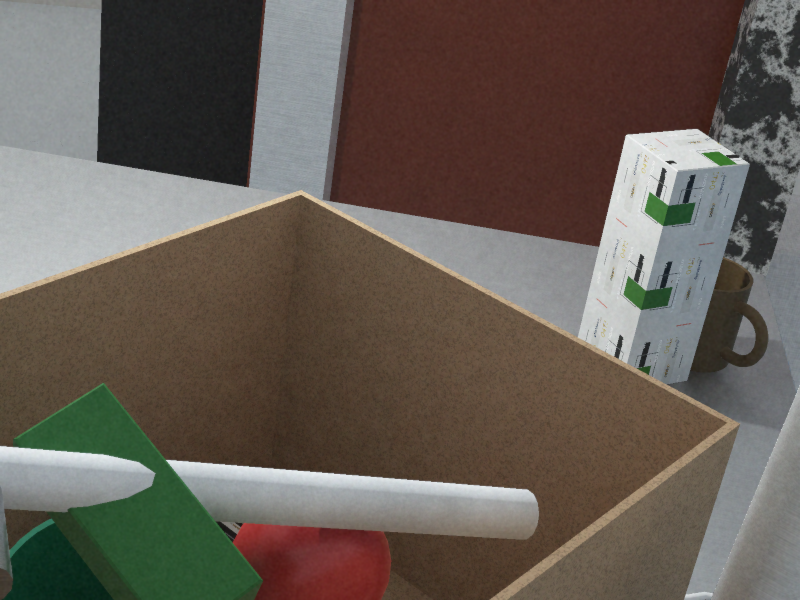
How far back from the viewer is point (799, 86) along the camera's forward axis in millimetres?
1984

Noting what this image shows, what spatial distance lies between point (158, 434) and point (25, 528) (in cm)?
9.5

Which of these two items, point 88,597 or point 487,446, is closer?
point 88,597

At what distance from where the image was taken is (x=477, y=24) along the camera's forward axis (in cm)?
208.7

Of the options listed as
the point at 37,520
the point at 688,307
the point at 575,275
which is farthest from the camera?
the point at 575,275

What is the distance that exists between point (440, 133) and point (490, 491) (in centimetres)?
156.1

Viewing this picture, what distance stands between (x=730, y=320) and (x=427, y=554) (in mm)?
397

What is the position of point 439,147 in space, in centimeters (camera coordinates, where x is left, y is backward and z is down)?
(-6.3, -219.2, -24.5)

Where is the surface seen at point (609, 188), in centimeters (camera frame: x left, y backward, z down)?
(-33.7, -219.7, -18.0)

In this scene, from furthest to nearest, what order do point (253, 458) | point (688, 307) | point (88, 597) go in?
point (688, 307)
point (253, 458)
point (88, 597)

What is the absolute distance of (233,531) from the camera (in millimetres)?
725

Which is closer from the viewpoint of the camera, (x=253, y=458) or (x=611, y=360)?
(x=611, y=360)

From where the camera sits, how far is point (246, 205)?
4.186 ft

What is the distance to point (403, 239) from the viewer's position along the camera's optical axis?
1.260m

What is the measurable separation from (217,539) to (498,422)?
0.778 ft

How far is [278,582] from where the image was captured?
0.622 metres

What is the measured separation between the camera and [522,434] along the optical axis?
0.750 metres

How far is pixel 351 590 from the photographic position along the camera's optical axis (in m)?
0.628

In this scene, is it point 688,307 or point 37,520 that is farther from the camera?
point 688,307

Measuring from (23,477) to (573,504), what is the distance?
317 mm

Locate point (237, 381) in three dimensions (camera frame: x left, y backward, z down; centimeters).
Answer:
(10.0, -84.1, 5.0)

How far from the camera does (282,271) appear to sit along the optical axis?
828 millimetres

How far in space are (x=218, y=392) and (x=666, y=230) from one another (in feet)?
1.222
